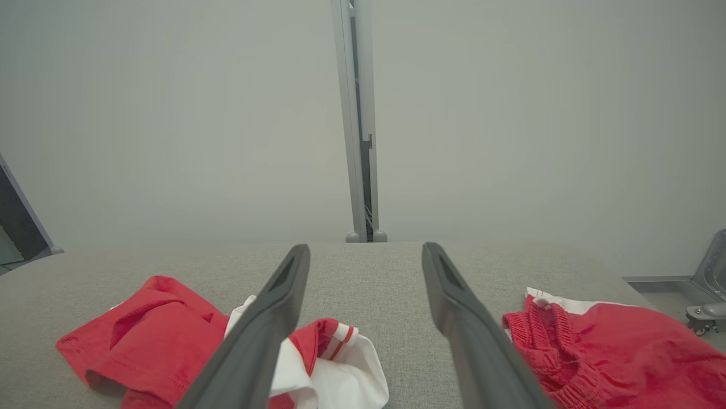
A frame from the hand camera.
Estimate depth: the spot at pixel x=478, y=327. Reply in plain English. Looks like 71 millimetres.
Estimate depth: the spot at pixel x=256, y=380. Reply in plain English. Looks like 61 millimetres.
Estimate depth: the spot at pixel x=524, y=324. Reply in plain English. Looks like 261 millimetres.
